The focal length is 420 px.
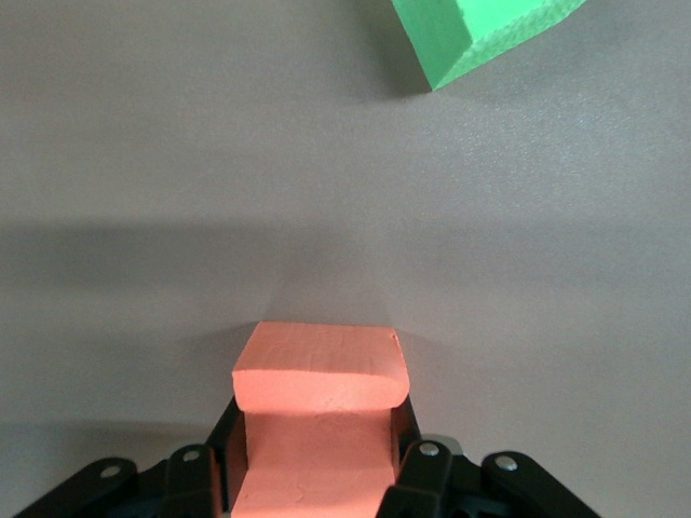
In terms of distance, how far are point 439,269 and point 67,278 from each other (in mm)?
174

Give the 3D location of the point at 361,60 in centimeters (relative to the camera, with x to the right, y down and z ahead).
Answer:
(0.6, -8.5, 17.7)

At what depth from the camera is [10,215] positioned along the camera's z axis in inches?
7.46

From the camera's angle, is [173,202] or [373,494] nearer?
[373,494]

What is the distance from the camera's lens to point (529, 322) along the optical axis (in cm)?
19.6

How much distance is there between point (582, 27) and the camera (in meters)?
0.175

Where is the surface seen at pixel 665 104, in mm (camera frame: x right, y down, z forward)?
(138, -68, 179)

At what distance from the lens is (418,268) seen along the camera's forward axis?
0.630 ft

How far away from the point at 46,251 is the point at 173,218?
62 mm

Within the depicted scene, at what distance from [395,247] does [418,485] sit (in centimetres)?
11.0

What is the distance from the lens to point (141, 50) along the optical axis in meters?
0.178

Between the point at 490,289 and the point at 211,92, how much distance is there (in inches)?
6.03

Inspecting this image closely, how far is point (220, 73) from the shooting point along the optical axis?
17.9cm

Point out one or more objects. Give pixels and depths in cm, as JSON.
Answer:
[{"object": "orange block", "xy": [315, 422], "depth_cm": 13.6}]

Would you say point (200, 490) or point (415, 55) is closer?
point (200, 490)

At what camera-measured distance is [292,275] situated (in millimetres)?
193

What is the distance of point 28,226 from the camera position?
0.624ft

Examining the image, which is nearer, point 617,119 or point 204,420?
point 617,119
